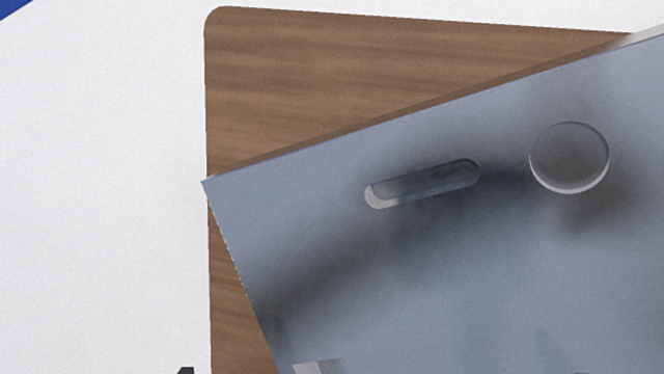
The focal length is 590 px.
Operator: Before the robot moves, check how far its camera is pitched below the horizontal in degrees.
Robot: ~64 deg
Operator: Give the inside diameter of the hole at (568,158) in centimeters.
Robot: ~2.2 cm
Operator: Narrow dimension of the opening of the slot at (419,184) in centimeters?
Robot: ~0.9 cm
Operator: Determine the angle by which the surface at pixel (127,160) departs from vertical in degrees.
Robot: ~90 deg
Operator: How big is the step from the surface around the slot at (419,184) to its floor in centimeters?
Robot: ~0.9 cm
